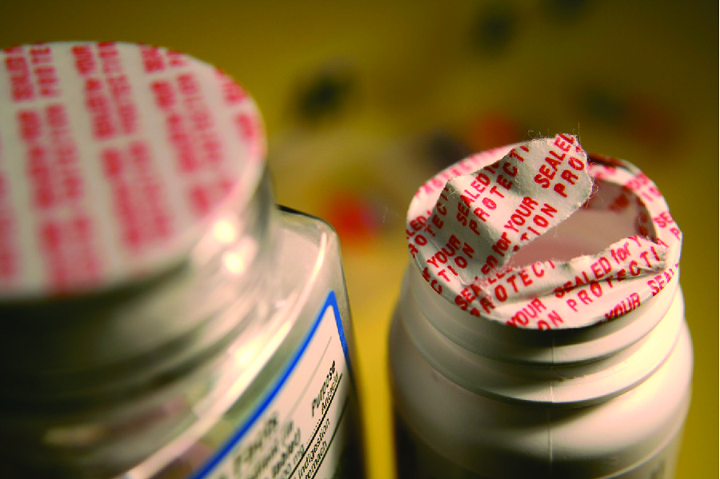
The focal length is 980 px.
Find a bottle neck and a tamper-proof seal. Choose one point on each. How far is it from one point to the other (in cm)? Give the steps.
Bottle neck: at (542, 351), depth ≈ 11.2 cm
Tamper-proof seal: at (523, 213), depth ≈ 11.7 cm
Offset in the image plane ≈ 1.6 cm
Depth offset = 11.7 - 11.2 = 0.5 cm
Straight-line distance = √(offset in the image plane² + depth offset²) = √(1.6² + 0.5²) = 1.7 cm
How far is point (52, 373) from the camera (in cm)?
8.8
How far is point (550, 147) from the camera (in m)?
0.119
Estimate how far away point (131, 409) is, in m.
0.093
